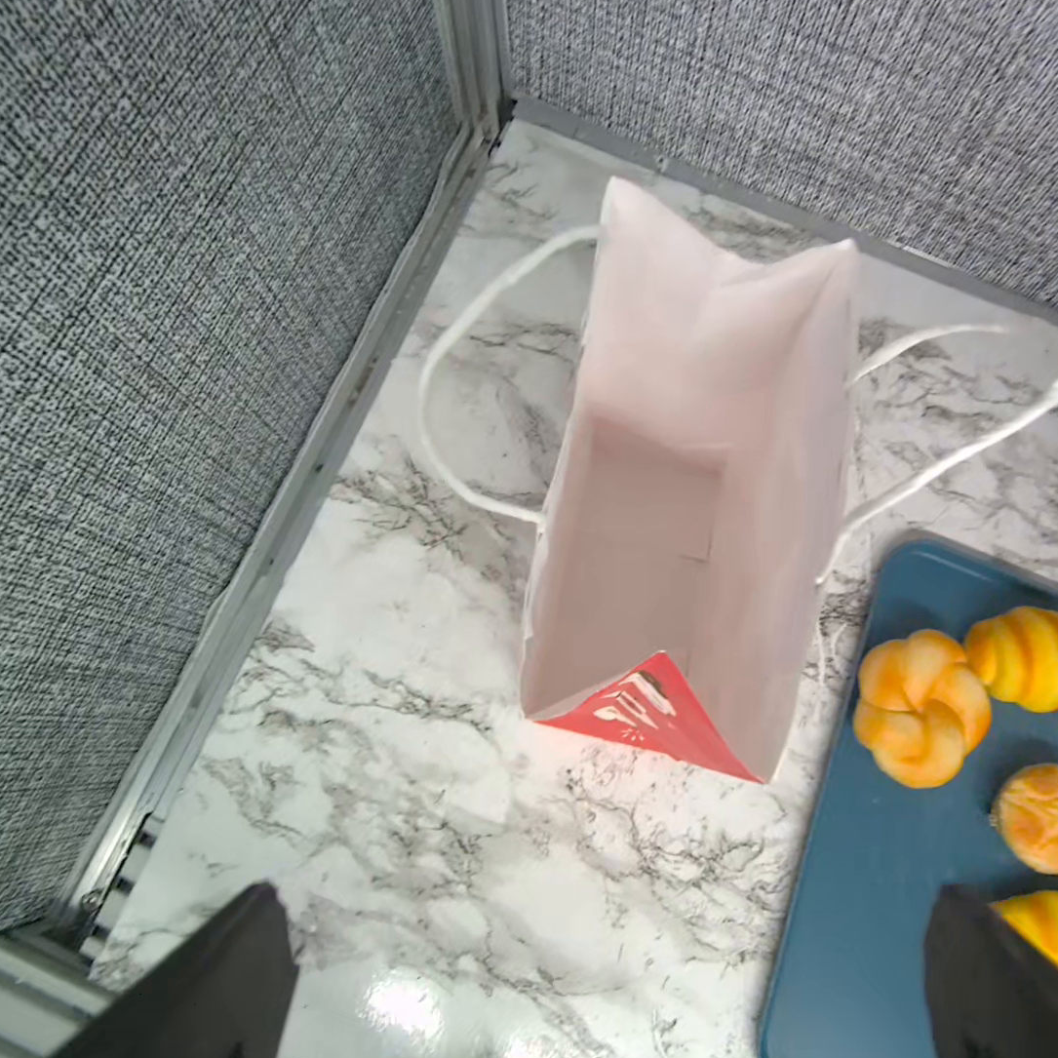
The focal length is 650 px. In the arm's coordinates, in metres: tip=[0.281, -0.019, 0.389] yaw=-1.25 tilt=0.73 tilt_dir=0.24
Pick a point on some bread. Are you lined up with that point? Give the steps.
Bread: pixel (920, 714)
Spot straight below the gripper: (551, 768)
Gap right in the picture ≈ 0.245 m
Gap up in the picture ≈ 0.033 m
Picture right, in the arm's axes = (cos(yaw), sin(yaw)) = (cos(-1.25), sin(-1.25)) = (0.315, -0.949)
Picture up, in the arm's axes = (-sin(yaw), cos(yaw)) = (0.949, 0.315)
Move = gap right · picture right + gap up · picture up = 0.245 · (0.315, -0.949) + 0.033 · (0.949, 0.315) = (0.108, -0.222) m
Goal = tip + move = (0.281, -0.019) + (0.108, -0.222) = (0.389, -0.241) m
Distance to move = √(0.108² + (-0.222)²) = 0.247 m
Lined up (within 0.02 m)? 0.247 ≥ 0.02, so no
